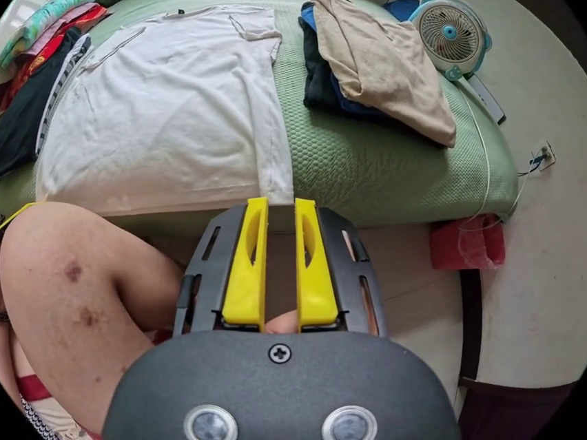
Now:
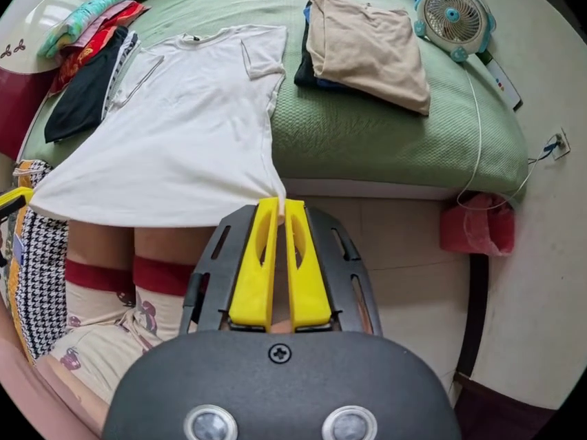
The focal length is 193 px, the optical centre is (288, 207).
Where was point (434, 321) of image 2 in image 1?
[433, 339]
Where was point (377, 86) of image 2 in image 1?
[415, 116]
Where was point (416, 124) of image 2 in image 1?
[439, 158]
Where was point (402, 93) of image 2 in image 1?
[436, 125]
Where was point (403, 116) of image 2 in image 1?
[429, 150]
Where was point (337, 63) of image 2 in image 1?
[377, 82]
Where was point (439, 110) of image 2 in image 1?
hidden
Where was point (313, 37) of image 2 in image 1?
[329, 43]
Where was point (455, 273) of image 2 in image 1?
[448, 289]
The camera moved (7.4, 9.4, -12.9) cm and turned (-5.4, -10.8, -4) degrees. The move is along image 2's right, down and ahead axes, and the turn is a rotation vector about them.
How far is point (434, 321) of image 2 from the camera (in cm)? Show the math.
In image 1: (433, 339)
Lens distortion: too large to triangulate
Depth by eye ≈ 75.9 cm
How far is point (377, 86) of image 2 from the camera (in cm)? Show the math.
In image 1: (415, 116)
Lens distortion: too large to triangulate
Depth by eye ≈ 31.8 cm
